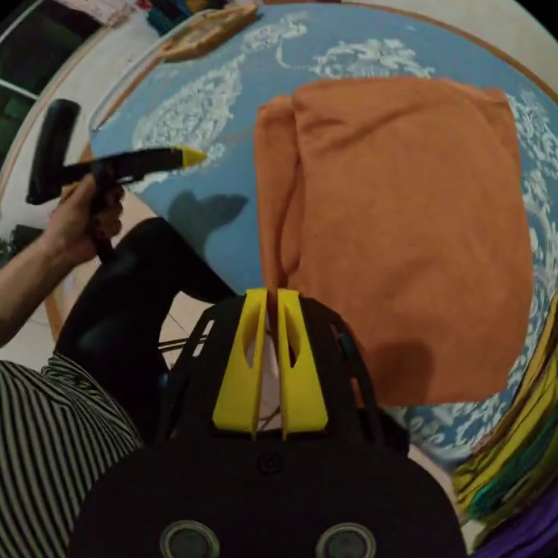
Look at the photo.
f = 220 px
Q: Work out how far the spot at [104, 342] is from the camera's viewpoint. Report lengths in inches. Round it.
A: 12 in
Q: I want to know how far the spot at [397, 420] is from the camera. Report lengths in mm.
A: 256 mm
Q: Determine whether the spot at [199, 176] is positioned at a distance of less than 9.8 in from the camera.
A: No
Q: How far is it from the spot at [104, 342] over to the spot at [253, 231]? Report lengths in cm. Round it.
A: 35 cm
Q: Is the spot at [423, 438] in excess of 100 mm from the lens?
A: Yes
